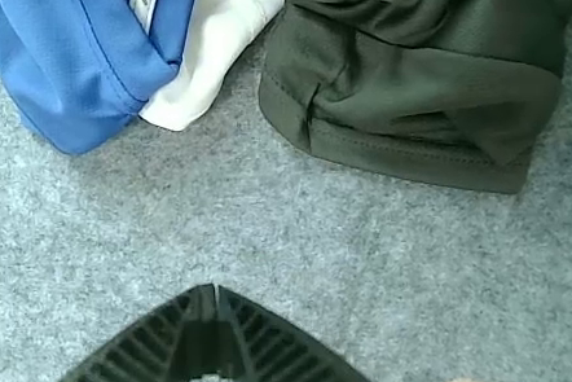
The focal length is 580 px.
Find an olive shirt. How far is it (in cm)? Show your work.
Position in the image: (421, 30)
Opposite edges: (271, 40), (563, 40)
Size in pixels = 563 - 271 = 292 px
Physical size: about 10.5 cm
Depth = focal length * physical size / size in pixels = 580 * 10.5 / 292 = 20.9 cm
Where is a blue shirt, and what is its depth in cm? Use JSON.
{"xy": [70, 5], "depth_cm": 22.3}
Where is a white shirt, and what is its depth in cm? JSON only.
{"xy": [214, 30], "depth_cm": 23.4}
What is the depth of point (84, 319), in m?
0.29
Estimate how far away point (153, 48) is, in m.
0.22
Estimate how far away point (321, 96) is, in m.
0.24
